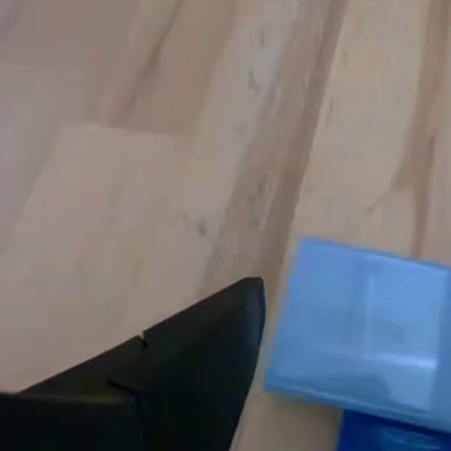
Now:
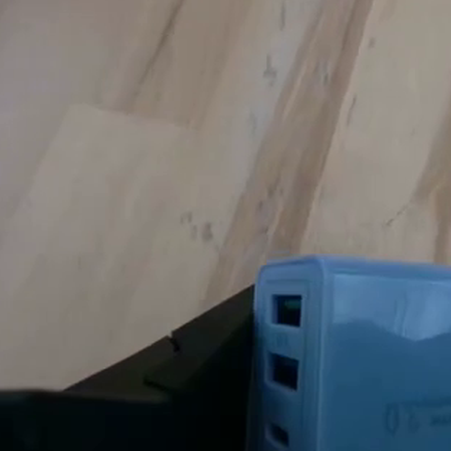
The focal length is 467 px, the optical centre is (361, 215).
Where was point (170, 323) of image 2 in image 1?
[170, 312]
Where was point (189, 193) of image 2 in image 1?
[183, 193]
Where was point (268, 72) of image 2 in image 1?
[251, 84]
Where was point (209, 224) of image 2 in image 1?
[203, 220]
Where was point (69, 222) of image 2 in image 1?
[68, 225]
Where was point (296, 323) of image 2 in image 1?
moved
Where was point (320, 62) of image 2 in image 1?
[298, 74]
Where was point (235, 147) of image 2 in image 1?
[224, 151]
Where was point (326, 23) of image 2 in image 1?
[302, 41]
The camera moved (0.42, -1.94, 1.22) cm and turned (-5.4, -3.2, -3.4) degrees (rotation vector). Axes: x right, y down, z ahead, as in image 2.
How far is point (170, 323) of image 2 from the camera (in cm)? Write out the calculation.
Same point in image 1: (170, 312)
Lens distortion: small
Without the rotation = (170, 312) rotated by (5.4, 3.2, 3.4) degrees = (198, 255)
Disparity in y = 255 - 323 = -68 px
Pixels from centre = 255 - 215 = 40 px
Depth = (focal length × move down - pixels from centre × move ahead) / disparity = (467 × (-1.94) - 40 × 1.22) / (-68) = (-905.98 - 48.8) / (-68) = -954.78 / (-68) = 14.0 cm
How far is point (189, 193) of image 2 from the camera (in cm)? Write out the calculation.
Same point in image 1: (183, 193)
Lens distortion: small
Without the rotation = (183, 193) rotated by (5.4, 3.2, 3.4) degrees = (214, 140)
Disparity in y = 140 - 193 = -53 px
Pixels from centre = 140 - 215 = -75 px
Depth = (focal length × move down - pixels from centre × move ahead) / disparity = (467 × (-1.94) - (-75) × 1.22) / (-53) = (-905.98 - (-91.5)) / (-53) = -814.48 / (-53) = 15.4 cm
